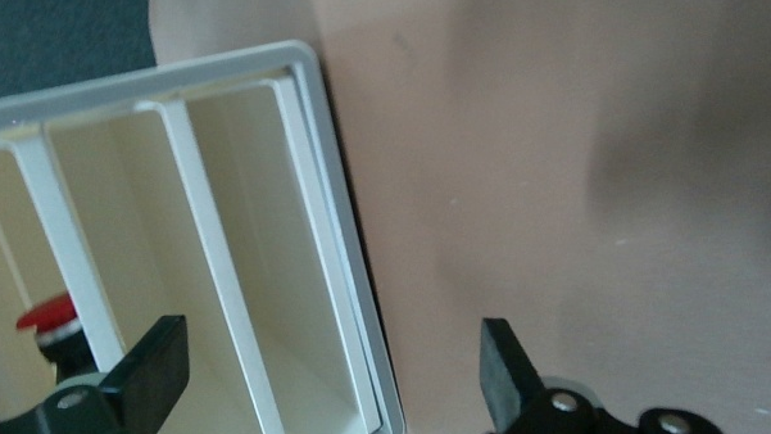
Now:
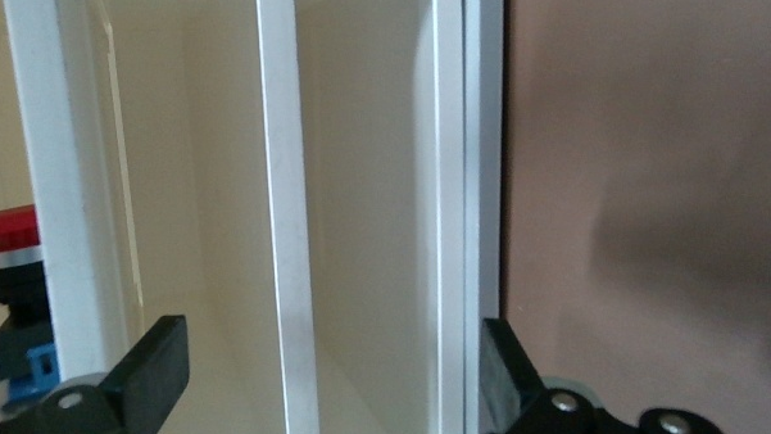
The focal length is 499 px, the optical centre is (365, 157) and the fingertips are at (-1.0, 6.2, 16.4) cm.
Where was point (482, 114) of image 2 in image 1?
[329, 173]
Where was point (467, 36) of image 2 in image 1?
[309, 126]
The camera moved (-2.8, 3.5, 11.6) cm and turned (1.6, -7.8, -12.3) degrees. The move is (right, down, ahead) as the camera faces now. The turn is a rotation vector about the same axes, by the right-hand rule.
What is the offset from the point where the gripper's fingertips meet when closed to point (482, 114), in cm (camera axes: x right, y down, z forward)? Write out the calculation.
Match in image 1: (329, 173)
Lens distortion: small
Corrected for the turn = (329, 173) rotated by (-1.6, 7.8, 12.3) degrees = (392, 186)
Parallax in x = 392 - 482 = -90 px
Pixels from centre = 392 - 365 = 27 px
Depth = (focal length * move right - pixels from centre * move ahead) / parallax = (499 * (-2.8) - 27 * 11.6) / (-90) = (-1397.2 - 313.2) / (-90) = -1710.4 / (-90) = 19.0 cm
Right of the camera = (x - centre x) * depth / focal length = (482 - 365) * 19.0 / 499 = 4.5 cm
Down from the camera = (y - centre y) * depth / focal length = (114 - 157) * 19.0 / 499 = -1.6 cm
From the fingertips = (right, down, depth) - fingertips = (4.5, -1.6, 19.0) - (-1.0, 6.2, 16.4) = (5.5, -7.8, 2.6) cm
Is that point where the fingertips would close? no
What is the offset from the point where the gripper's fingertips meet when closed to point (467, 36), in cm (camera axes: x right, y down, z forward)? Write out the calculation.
Match in image 1: (309, 126)
Lens distortion: small
Corrected for the turn = (309, 126) rotated by (-1.6, 7.8, 12.3) degrees = (383, 136)
Parallax in y = 136 - 36 = 100 px
Pixels from centre = 136 - 157 = -21 px
Depth = (focal length * move down - pixels from centre * move ahead) / parallax = (499 * 3.5 - (-21) * 11.6) / 100 = (1746.5 - (-243.6)) / 100 = 1990.1 / 100 = 19.9 cm
Right of the camera = (x - centre x) * depth / focal length = (467 - 365) * 19.9 / 499 = 4.1 cm
Down from the camera = (y - centre y) * depth / focal length = (36 - 157) * 19.9 / 499 = -4.8 cm
From the fingertips = (right, down, depth) - fingertips = (4.1, -4.8, 19.9) - (-1.0, 6.2, 16.4) = (5.1, -11.0, 3.5) cm
Is that point where the fingertips would close? no
